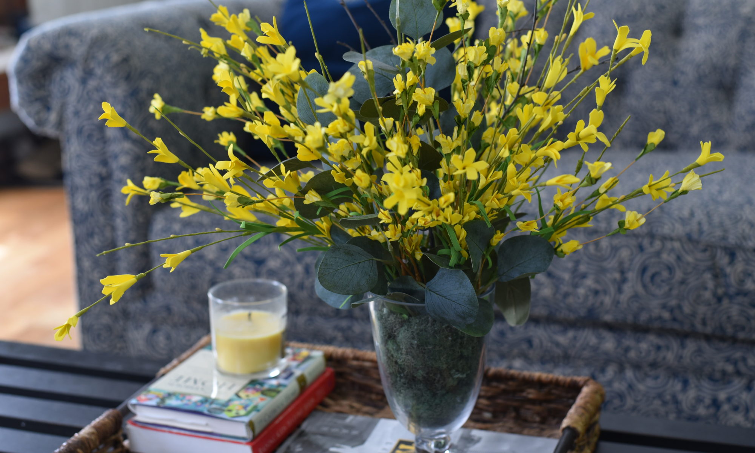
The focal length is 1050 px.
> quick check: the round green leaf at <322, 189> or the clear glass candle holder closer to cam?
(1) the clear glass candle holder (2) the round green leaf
2
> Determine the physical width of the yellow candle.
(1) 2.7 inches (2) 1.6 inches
1
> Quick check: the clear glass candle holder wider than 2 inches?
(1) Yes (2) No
1
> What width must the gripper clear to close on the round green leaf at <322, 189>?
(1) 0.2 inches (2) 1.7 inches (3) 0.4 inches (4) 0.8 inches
2
